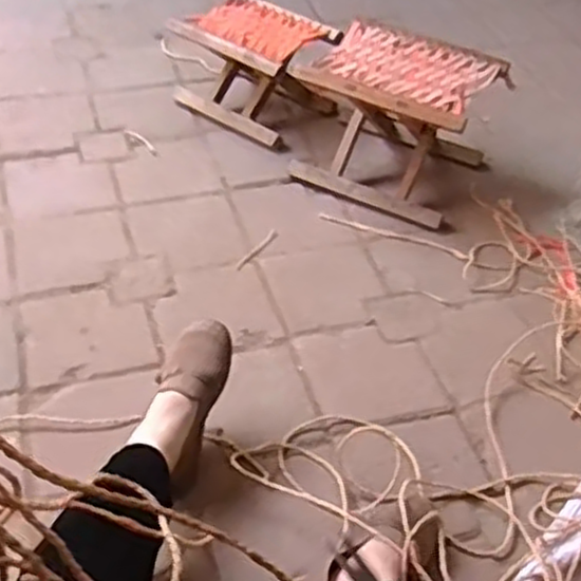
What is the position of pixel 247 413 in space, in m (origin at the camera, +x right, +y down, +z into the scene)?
(-0.062, 0.182, 1.151)

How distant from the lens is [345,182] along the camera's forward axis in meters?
1.58

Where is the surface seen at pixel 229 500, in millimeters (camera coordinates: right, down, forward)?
(-82, 285, 1052)

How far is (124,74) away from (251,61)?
0.44 meters

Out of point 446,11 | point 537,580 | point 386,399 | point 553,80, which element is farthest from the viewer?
point 446,11

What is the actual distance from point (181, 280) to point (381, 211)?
1.404 feet

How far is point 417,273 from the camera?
4.707 feet

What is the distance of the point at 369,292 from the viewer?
1.39m

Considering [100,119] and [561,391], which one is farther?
[100,119]

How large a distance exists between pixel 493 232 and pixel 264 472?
72.4 centimetres

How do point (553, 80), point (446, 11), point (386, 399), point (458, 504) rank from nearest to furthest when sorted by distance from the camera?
point (458, 504) → point (386, 399) → point (553, 80) → point (446, 11)

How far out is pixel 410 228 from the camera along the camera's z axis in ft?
5.02

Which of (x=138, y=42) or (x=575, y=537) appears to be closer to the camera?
(x=575, y=537)

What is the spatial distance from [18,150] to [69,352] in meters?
0.60

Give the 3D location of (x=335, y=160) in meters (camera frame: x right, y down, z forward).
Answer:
(0.092, -0.258, 1.606)

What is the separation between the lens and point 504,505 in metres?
1.09

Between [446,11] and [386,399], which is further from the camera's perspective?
[446,11]

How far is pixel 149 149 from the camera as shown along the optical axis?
1.67 metres

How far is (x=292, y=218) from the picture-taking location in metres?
1.52

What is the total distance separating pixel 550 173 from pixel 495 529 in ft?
2.95

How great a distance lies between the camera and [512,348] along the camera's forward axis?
1.28 metres

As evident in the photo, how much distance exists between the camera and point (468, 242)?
150.0 centimetres

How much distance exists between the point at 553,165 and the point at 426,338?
24.64 inches
